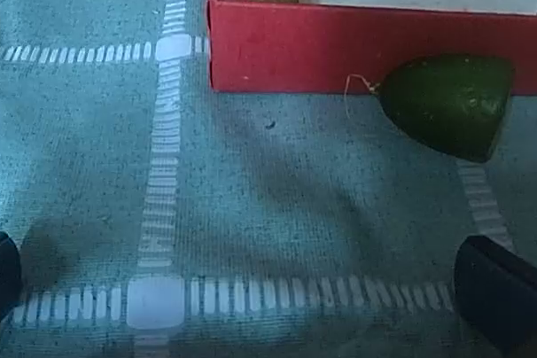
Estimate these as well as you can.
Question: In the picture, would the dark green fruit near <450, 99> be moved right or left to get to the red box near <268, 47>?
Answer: left

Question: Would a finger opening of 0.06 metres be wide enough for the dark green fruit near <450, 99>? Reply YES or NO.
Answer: YES

